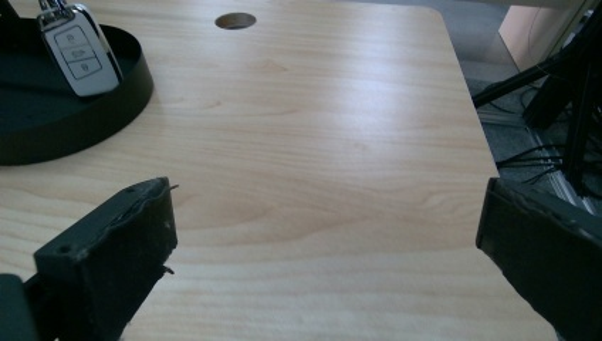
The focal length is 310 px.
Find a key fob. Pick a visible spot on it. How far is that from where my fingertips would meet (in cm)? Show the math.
Where the fingertips would meet: at (324, 188), depth ≈ 11.2 cm
Key fob: at (71, 31), depth ≈ 22.6 cm
Forward = object depth - fingertip depth = 22.6 - 11.2 = 11.4 cm
Right of the fingertips ≈ -17.8 cm
Down from the fingertips ≈ -10.9 cm
Total distance = sqrt(forward^2 + right^2 + down^2) = sqrt(11.4^2 + (-17.8)^2 + (-10.9)^2) = 23.8 cm
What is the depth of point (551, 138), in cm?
119.0
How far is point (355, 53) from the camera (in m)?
0.322
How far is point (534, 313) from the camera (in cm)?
15.2
